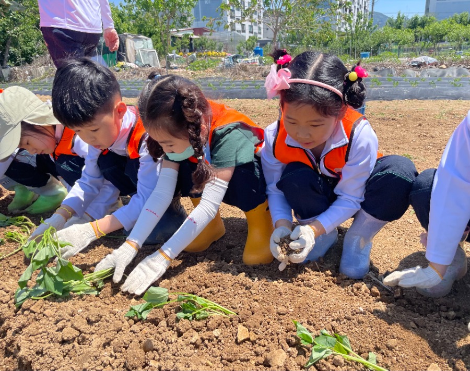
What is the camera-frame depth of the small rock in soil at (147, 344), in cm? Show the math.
Edges: (147, 338), (147, 352)
Physical size parallel to the image plane ≈ 4.6 cm
Apparent size = 352 - 338 = 14 px
Focal length ≈ 380 px
Distance = focal length · physical size / apparent size = 380 · 4.6 / 14 = 124.9 cm
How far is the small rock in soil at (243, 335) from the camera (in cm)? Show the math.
Edges: (241, 324), (241, 343)
Physical size parallel to the image plane ≈ 6.2 cm
Apparent size = 343 - 324 = 19 px
Distance = focal length · physical size / apparent size = 380 · 6.2 / 19 = 124.0 cm
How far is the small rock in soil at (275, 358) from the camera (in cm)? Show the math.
Edges: (264, 358), (286, 358)
Physical size parallel to the image plane ≈ 6.7 cm
Apparent size = 286 - 264 = 22 px
Distance = focal length · physical size / apparent size = 380 · 6.7 / 22 = 115.7 cm
